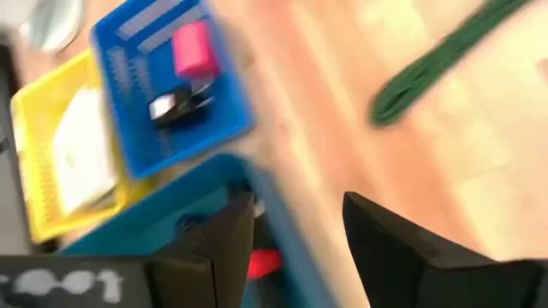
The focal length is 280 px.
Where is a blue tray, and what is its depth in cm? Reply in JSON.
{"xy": [134, 31], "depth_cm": 26.4}
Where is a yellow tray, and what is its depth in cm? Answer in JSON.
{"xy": [40, 101], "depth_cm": 28.6}
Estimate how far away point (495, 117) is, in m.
0.195
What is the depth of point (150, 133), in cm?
25.5
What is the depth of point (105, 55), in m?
0.248
